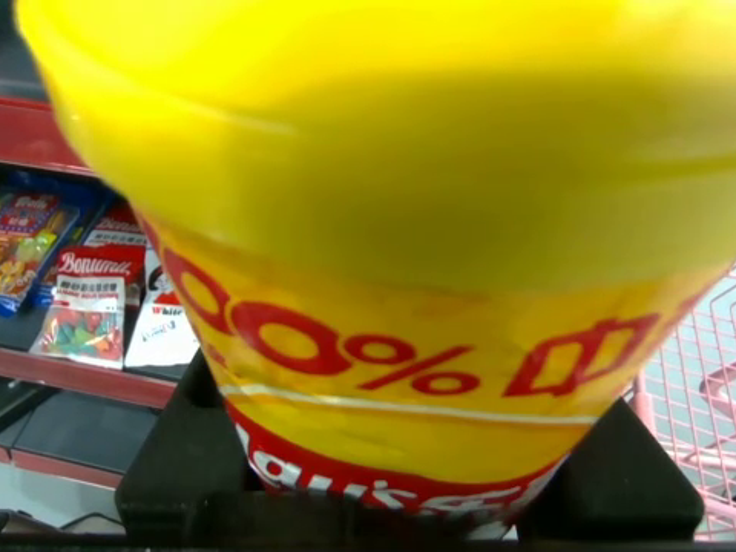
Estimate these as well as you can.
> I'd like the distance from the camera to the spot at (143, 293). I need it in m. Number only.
0.67
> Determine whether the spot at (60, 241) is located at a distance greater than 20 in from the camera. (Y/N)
Y.
